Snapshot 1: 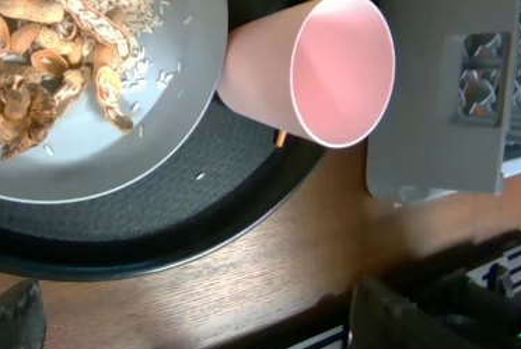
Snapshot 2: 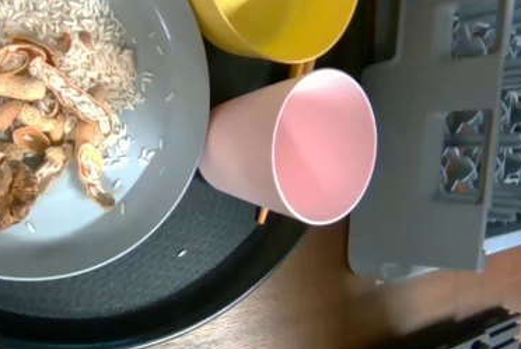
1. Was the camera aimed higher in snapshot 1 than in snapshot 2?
No
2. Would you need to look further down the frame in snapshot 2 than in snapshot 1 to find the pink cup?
Yes
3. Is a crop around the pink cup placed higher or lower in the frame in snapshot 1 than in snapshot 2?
Higher
